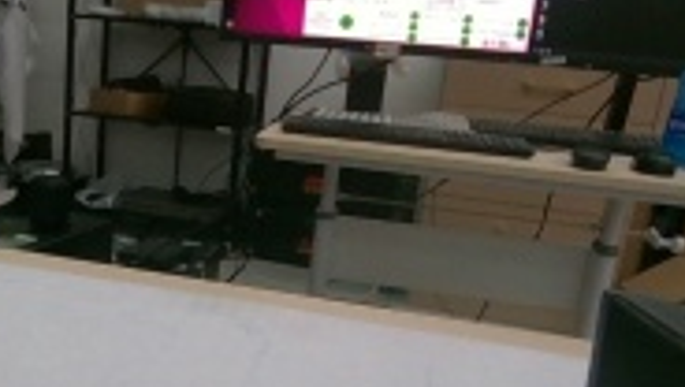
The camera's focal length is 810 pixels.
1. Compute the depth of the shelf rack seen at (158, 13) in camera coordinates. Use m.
2.930 m
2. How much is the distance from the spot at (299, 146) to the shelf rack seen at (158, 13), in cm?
180.3 cm
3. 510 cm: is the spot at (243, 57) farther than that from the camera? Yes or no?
No
